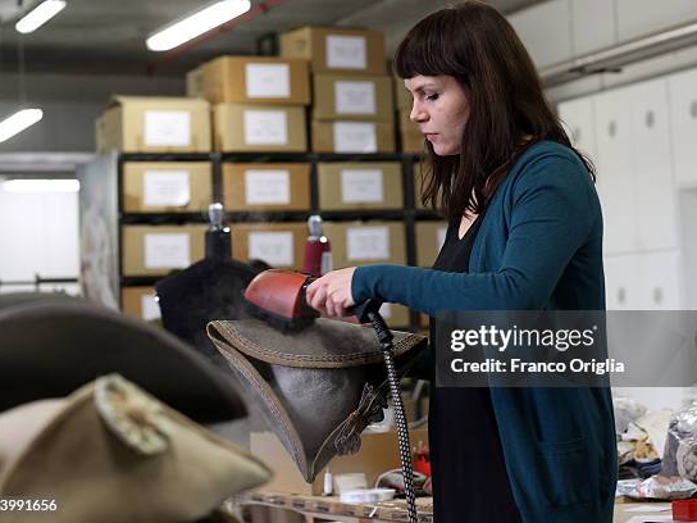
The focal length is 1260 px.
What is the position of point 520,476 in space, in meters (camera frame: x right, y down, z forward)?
(0.21, 0.26, 1.53)

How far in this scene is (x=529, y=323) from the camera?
151cm

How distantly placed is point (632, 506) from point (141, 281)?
5.13 meters

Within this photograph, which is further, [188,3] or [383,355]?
[188,3]

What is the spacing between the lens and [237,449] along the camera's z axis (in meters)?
0.47

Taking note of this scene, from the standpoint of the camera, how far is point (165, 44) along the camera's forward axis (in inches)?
296

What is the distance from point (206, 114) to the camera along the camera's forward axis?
728cm

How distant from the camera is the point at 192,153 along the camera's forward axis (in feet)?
23.7

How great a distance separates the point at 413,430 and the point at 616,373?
1483 mm

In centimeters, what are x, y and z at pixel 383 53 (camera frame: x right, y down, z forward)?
(21, -127, 767)

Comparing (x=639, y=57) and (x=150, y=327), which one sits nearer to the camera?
(x=150, y=327)

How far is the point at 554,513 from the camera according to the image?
1.54 m

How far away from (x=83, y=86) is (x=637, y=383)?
28.6 feet

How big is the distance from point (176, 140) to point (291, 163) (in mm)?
684

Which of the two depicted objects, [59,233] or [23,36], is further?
[59,233]

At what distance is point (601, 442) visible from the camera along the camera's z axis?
1.59 metres

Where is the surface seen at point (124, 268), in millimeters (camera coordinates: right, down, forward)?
(-1256, 40, 7103)

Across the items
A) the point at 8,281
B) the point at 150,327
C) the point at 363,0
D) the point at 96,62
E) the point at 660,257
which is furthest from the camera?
the point at 8,281

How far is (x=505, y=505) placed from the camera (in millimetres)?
1584

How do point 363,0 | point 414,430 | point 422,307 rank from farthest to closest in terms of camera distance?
point 363,0 → point 414,430 → point 422,307

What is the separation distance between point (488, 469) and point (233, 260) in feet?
5.46

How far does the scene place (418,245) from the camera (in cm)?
768

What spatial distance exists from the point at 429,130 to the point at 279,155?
5.79 meters
